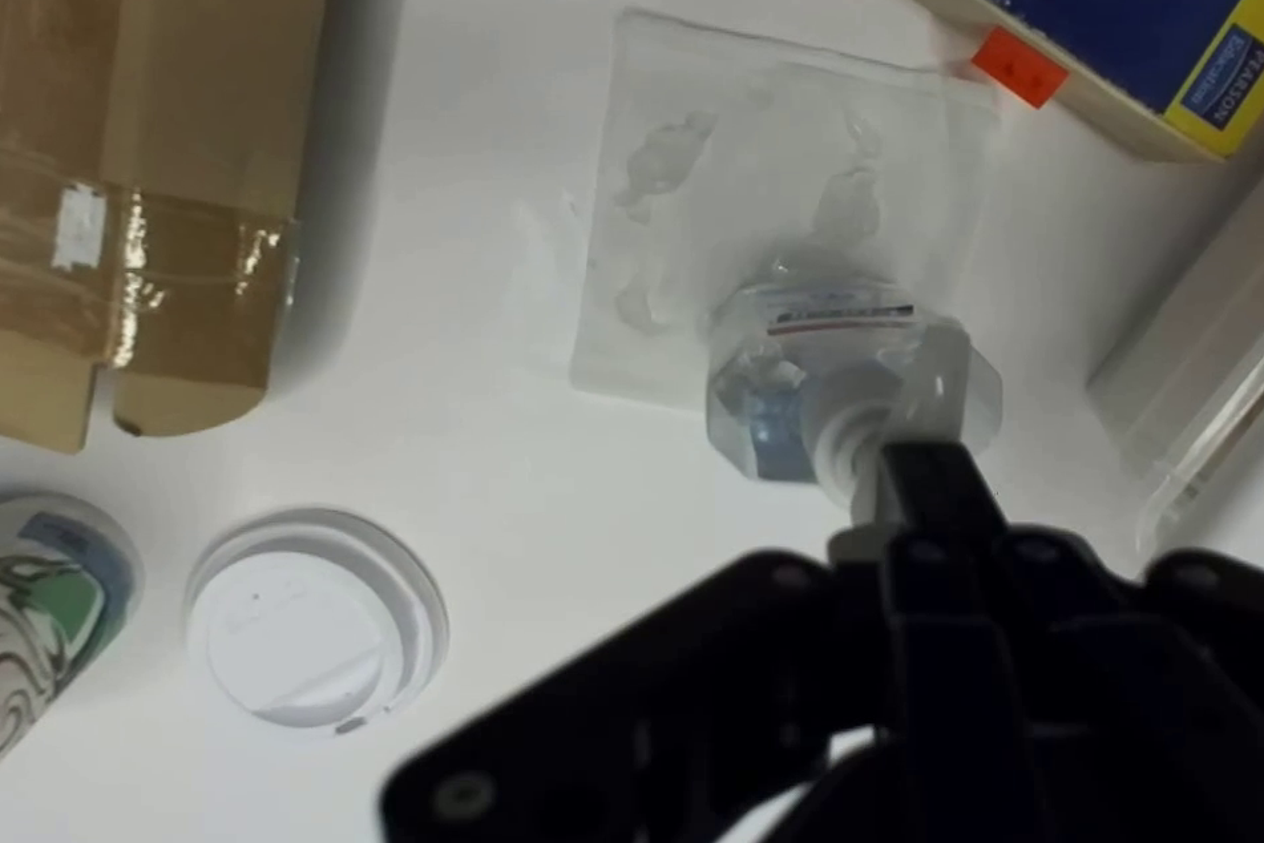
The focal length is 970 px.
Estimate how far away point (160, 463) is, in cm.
33.9
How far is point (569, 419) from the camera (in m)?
0.336
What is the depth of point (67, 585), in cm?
30.9
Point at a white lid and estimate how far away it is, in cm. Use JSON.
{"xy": [319, 612], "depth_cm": 33.9}
